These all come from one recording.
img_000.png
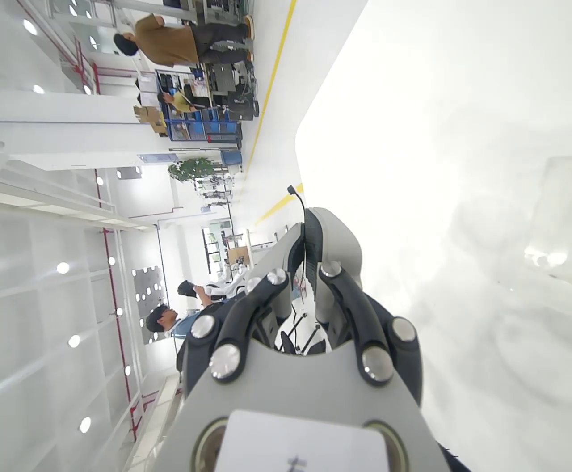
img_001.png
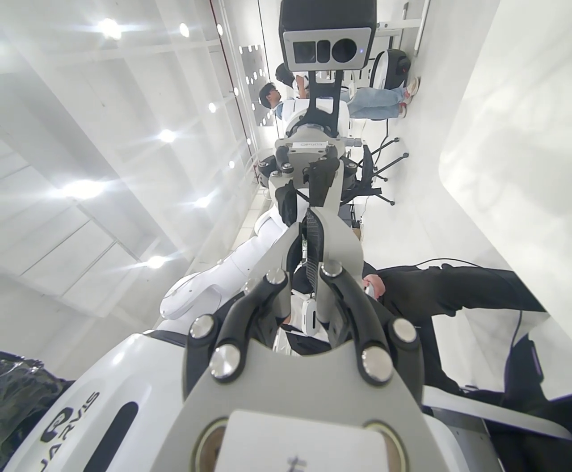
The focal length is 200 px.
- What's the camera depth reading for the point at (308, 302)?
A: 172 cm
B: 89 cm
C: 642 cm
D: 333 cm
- B
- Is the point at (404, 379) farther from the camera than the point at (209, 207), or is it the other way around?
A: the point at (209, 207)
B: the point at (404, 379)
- A
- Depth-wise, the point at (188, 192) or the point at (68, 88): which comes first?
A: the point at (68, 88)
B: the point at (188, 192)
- A
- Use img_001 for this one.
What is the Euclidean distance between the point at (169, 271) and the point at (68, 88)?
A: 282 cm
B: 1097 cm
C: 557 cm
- A
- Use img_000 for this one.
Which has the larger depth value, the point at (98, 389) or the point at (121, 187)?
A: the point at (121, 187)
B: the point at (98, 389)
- A
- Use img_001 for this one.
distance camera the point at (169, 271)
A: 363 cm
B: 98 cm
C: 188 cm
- A
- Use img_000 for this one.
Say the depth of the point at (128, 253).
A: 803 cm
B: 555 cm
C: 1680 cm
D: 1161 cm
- B
